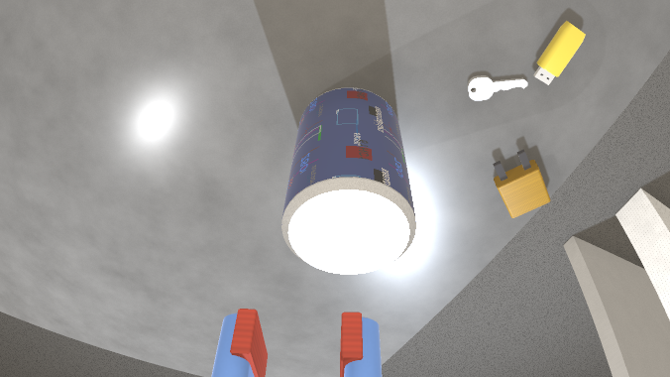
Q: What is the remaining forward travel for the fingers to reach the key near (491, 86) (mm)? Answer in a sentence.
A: Along the tool axis, the key near (491, 86) sits beyond the tool tip by 199 mm.
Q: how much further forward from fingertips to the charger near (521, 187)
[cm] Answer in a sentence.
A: Projected onto the approach axis, the distance from the fingertips to the charger near (521, 187) comes to 19.1 cm.
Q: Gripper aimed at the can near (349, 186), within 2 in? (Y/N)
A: Y
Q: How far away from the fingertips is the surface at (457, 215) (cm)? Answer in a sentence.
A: The surface at (457, 215) sits 27.1 cm from the gripper's fingertips.
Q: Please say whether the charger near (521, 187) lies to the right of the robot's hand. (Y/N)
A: Y
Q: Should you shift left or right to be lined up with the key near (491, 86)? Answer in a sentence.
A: To grasp the key near (491, 86), the jaws have to slide right.
